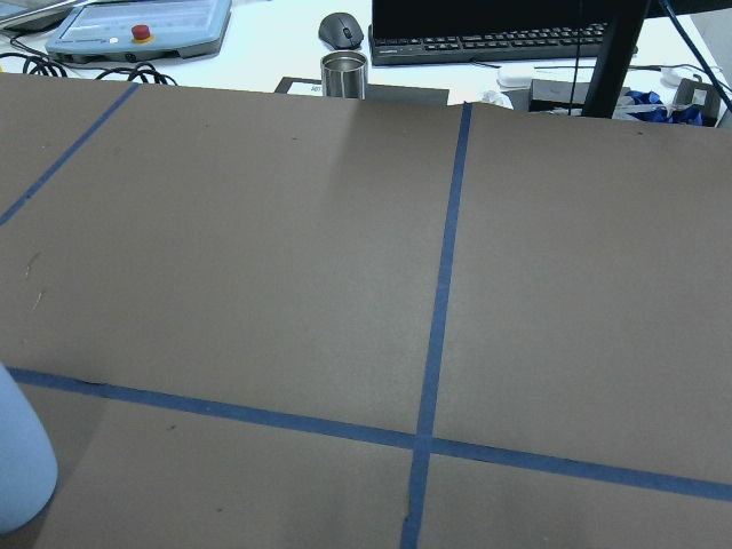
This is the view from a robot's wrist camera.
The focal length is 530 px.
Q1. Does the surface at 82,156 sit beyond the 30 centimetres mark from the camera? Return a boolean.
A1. true

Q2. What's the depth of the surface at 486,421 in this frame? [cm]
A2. 33.9 centimetres

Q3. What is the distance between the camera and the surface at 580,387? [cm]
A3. 35.4 centimetres

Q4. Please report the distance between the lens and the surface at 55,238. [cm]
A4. 46.1 centimetres

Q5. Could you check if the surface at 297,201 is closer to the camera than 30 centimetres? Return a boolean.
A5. false

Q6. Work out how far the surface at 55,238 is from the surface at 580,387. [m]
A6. 0.442 metres

